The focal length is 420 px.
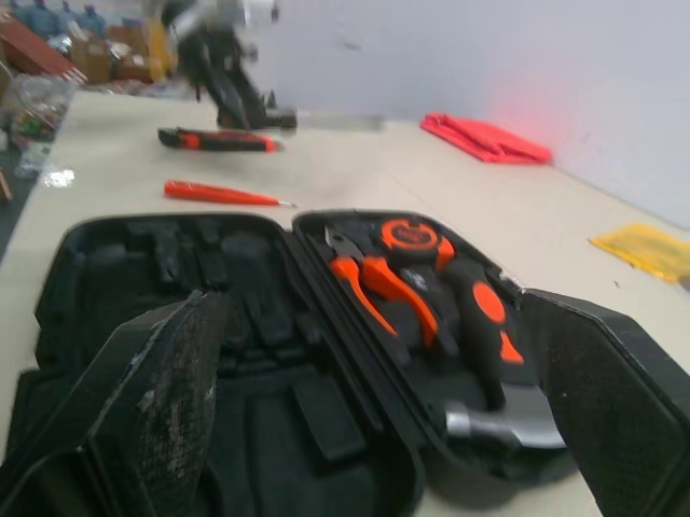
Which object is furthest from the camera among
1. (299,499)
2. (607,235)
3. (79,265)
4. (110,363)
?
(607,235)

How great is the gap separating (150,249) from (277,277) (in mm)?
98

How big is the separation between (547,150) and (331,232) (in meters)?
0.610

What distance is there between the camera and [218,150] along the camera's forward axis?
551 mm

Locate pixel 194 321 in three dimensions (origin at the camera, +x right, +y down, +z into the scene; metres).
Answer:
(-0.028, 0.012, 0.079)

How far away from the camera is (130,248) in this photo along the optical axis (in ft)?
1.016

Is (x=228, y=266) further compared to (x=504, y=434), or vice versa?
(x=228, y=266)

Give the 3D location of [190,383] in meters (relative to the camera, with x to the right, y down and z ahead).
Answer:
(-0.027, 0.022, 0.074)

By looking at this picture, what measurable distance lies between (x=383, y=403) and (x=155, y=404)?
0.526 feet

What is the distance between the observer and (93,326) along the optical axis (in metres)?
0.245

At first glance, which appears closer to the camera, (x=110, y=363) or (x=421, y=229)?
(x=110, y=363)

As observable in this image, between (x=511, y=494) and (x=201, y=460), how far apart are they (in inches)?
7.20

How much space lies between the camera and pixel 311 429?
20.8 cm

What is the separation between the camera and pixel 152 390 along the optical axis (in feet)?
0.201

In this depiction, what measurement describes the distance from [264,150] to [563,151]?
0.544m

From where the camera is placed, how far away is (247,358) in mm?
239

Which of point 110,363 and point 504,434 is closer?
point 110,363

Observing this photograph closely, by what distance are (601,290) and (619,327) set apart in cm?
40.8

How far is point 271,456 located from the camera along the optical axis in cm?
19.5

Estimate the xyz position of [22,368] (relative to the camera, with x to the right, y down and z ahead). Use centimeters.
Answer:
(-17.1, 6.0, 22.4)

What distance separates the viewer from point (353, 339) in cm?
24.8

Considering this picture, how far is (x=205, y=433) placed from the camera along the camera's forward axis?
0.258ft

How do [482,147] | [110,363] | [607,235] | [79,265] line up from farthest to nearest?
1. [482,147]
2. [607,235]
3. [79,265]
4. [110,363]
